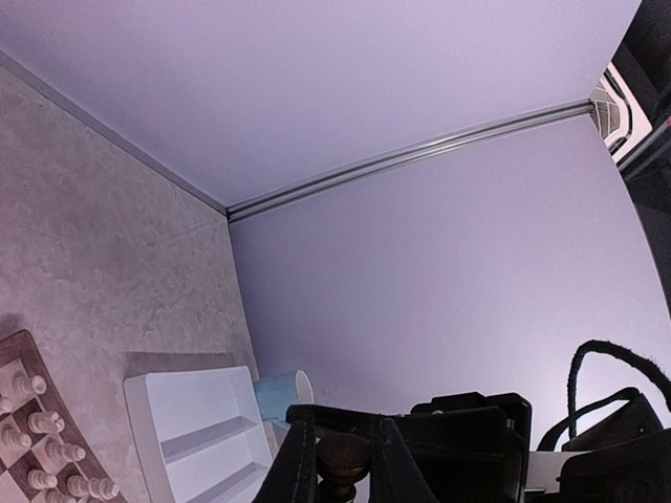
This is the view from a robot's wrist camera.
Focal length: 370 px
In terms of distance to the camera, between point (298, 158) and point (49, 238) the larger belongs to point (298, 158).
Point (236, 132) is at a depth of 59.0 centimetres.
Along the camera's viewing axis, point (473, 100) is 67.6 centimetres out.
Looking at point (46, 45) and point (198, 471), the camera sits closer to point (46, 45).
